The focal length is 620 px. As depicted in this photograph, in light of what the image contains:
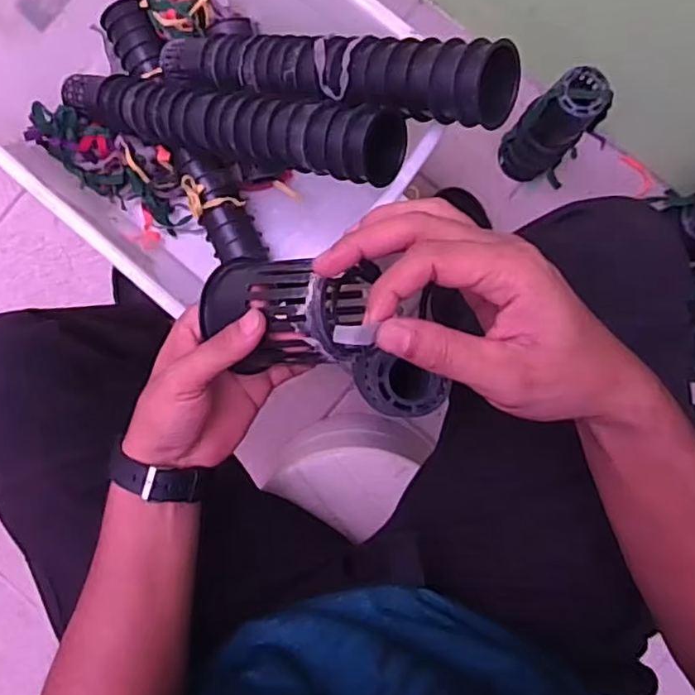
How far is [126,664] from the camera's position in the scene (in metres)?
0.37

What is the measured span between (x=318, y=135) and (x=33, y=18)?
457 millimetres

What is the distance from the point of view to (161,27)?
858mm

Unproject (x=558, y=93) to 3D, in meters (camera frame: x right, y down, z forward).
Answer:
(0.244, -0.296, 0.730)

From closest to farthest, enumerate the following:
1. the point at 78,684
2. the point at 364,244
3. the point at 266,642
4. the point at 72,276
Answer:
the point at 364,244 < the point at 78,684 < the point at 266,642 < the point at 72,276

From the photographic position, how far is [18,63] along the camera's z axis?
0.78m

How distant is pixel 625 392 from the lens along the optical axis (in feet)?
1.01

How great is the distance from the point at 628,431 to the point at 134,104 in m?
0.71

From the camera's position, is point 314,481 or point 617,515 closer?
point 617,515

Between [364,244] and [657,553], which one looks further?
[657,553]

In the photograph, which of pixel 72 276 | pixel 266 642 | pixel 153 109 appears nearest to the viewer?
pixel 266 642

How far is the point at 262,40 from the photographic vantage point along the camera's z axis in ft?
2.40

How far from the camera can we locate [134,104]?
774 millimetres

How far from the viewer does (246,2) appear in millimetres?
848

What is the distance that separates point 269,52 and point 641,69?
520 millimetres

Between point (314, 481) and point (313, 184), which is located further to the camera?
point (313, 184)

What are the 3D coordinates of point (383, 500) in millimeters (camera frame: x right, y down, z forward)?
(35, 156, 641)

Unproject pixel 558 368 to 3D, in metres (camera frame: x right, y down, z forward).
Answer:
(0.095, 0.009, 0.289)

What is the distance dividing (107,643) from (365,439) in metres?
0.42

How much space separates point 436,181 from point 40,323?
666 mm

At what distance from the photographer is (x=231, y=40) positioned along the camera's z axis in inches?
30.07

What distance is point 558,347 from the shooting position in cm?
28.7

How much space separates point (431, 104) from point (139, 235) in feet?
1.64
